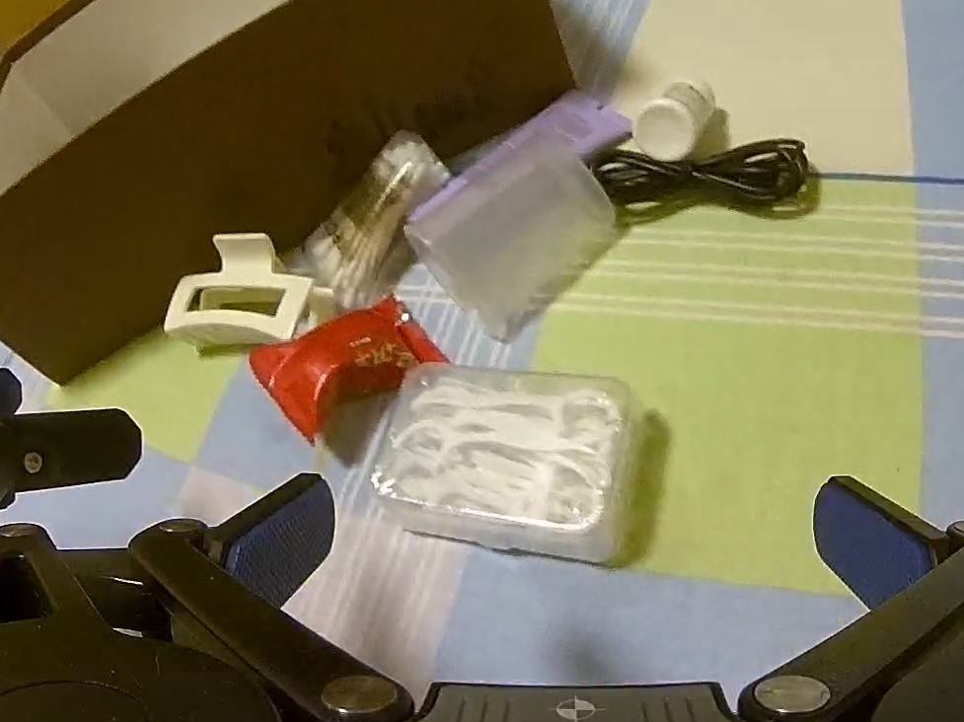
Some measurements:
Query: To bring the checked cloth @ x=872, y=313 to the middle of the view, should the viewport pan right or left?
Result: right
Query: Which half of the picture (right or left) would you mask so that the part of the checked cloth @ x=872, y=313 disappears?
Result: right
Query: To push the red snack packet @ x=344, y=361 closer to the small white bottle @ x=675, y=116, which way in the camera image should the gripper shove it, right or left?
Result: right
